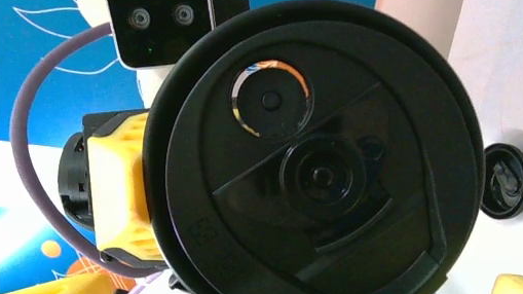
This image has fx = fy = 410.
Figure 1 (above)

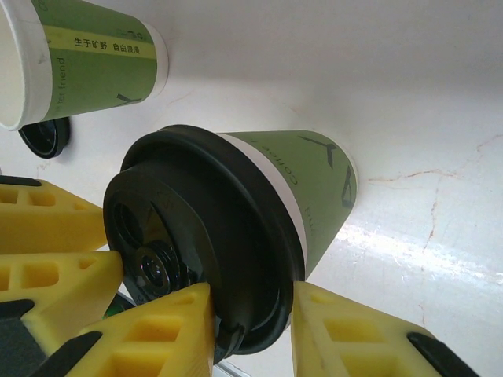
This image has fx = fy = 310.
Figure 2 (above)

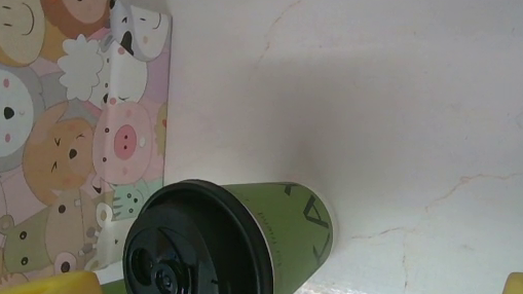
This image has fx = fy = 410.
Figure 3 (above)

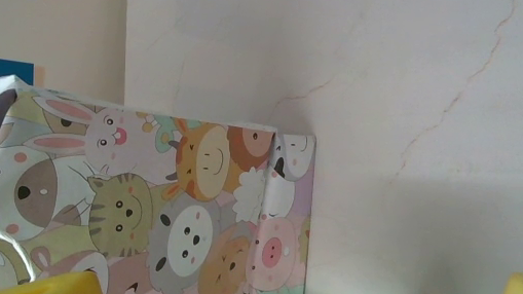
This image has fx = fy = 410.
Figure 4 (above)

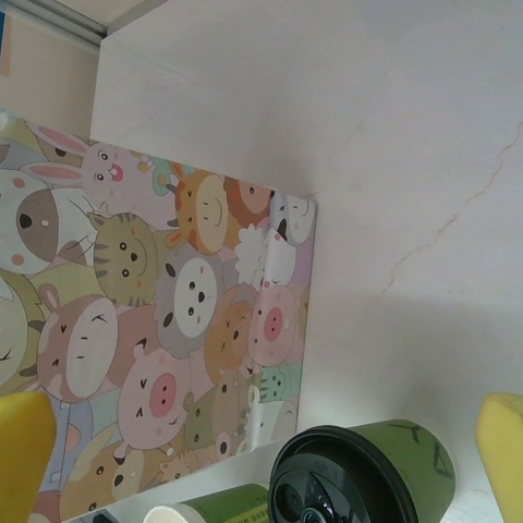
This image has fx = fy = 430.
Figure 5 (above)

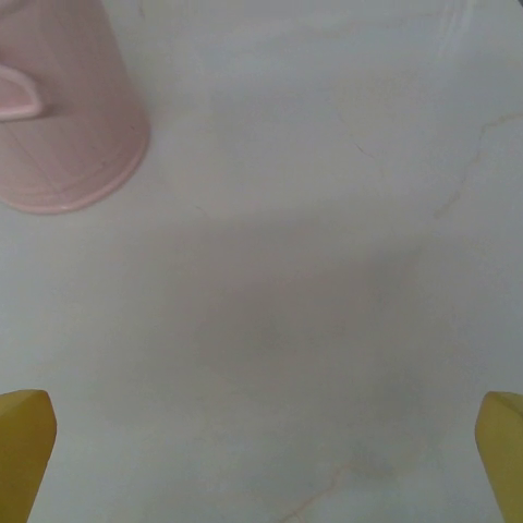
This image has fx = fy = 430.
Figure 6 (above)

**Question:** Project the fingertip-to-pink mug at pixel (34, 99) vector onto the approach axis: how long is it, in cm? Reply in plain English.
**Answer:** About 9.0 centimeters, forward only.

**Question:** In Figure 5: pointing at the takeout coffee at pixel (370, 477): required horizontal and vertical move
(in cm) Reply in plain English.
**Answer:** Correction is 5.3 centimeters to the right and 11.9 centimeters down.

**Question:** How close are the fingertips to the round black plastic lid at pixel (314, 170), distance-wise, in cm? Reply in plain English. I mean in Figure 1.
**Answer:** Close to 2.9 centimeters.

